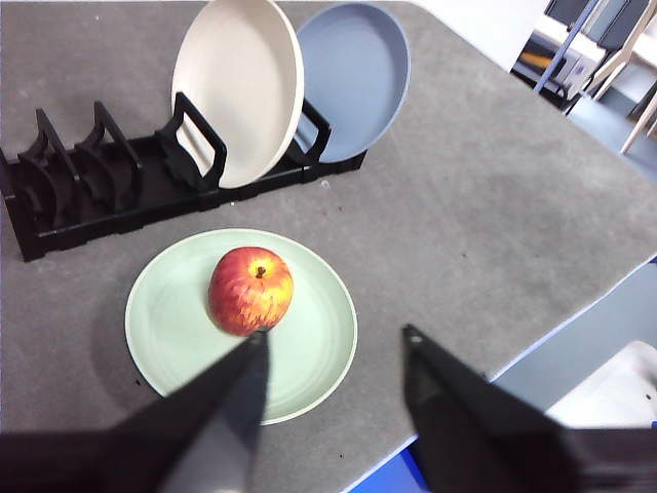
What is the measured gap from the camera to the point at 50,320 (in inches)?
15.16

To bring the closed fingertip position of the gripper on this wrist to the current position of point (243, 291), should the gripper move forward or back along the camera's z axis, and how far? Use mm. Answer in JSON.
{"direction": "forward", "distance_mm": 247}

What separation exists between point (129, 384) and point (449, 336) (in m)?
0.304

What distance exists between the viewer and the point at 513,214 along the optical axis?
65.7cm

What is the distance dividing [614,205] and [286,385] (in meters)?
0.624

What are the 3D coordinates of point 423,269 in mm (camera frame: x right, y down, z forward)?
(101, 26, 540)

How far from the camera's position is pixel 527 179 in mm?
726

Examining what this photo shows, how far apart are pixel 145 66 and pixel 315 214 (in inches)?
13.21

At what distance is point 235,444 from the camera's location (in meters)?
0.101

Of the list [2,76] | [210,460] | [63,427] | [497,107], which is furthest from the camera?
[497,107]

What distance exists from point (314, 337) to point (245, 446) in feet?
1.076

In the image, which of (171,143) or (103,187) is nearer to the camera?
(103,187)

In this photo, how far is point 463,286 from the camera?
0.539 metres

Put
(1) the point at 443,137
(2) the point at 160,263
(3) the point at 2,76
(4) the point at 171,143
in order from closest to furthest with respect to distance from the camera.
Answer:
1. (2) the point at 160,263
2. (4) the point at 171,143
3. (3) the point at 2,76
4. (1) the point at 443,137

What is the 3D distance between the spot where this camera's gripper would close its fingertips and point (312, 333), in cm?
30.9

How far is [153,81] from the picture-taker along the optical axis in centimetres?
63.2

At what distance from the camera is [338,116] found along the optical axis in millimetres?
582

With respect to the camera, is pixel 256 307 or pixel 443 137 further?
pixel 443 137

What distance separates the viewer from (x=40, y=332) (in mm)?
376

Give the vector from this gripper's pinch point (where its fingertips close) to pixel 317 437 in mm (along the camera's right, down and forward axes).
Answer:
(-15, 128, 249)

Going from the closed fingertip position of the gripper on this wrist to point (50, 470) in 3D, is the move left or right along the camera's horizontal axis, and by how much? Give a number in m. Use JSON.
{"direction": "left", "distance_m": 0.032}

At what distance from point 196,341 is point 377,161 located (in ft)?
1.202

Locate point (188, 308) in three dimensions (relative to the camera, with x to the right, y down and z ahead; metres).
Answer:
(-0.134, 0.056, 0.422)

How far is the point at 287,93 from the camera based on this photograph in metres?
0.447

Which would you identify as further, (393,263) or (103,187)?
(393,263)

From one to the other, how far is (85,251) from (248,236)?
150mm

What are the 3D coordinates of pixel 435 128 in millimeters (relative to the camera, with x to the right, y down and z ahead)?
(160, -190, 752)
